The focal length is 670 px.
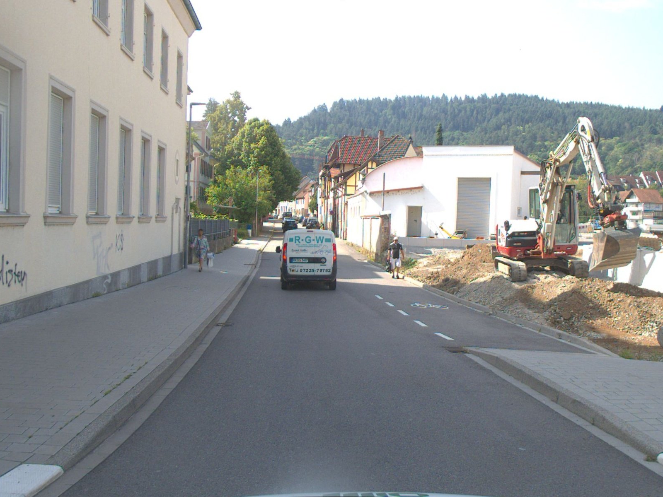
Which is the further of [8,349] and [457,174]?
[457,174]

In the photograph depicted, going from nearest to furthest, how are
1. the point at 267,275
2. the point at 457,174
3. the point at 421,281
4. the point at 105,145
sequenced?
1. the point at 105,145
2. the point at 421,281
3. the point at 267,275
4. the point at 457,174

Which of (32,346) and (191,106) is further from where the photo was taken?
(191,106)

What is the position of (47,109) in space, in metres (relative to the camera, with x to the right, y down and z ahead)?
(-4.88, -2.29, 11.54)

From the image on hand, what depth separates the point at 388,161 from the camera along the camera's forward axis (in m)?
59.6

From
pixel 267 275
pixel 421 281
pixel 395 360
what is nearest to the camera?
pixel 395 360

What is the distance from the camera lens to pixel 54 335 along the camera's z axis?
9.28m

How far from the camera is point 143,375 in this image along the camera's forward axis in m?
7.08

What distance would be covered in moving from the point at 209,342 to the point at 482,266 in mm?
15868

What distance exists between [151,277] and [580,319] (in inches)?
492

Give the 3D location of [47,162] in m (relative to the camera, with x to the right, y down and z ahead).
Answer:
(-4.92, -1.41, 11.66)

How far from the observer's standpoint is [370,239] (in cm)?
4166

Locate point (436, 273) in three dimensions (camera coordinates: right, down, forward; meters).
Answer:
(4.40, 1.02, 28.12)

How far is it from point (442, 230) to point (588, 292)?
30.8m

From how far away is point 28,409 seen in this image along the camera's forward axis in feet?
18.4

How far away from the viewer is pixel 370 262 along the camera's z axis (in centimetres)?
3805

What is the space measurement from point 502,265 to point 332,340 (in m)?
10.9

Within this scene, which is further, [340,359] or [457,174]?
[457,174]

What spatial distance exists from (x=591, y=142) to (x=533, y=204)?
447 cm

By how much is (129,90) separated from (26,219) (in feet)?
24.5

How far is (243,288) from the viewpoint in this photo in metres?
21.2

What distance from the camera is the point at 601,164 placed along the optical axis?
15430 millimetres

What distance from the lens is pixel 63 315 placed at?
11.4 m
